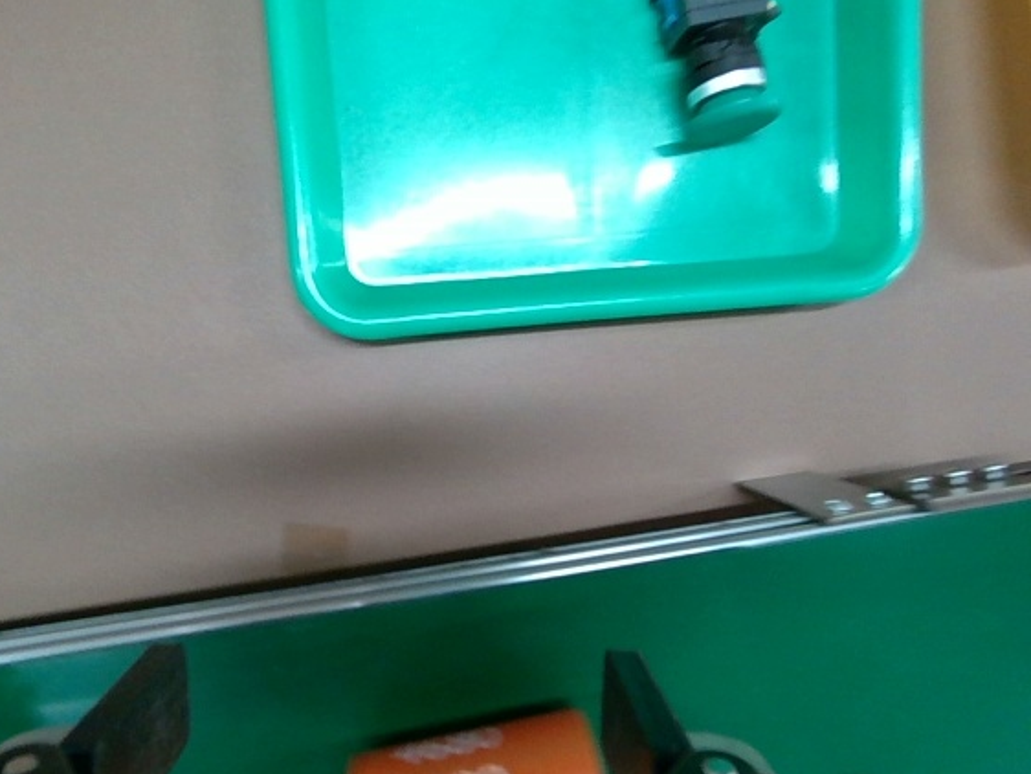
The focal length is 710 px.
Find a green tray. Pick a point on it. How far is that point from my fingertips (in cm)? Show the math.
Where the fingertips would meet: at (402, 668), depth: about 16.4 cm
Green tray: at (487, 169), depth: about 29.7 cm
Ahead = object depth - fingertip depth = 29.7 - 16.4 = 13.3 cm
Right of the fingertips: about 2.7 cm
Down from the fingertips: about -16.1 cm
Straight-line distance = sqrt(ahead^2 + right^2 + down^2) = sqrt(13.3^2 + 2.7^2 + (-16.1)^2) = 21.1 cm
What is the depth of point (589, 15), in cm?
29.3
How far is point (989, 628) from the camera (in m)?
0.255
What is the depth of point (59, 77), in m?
0.287
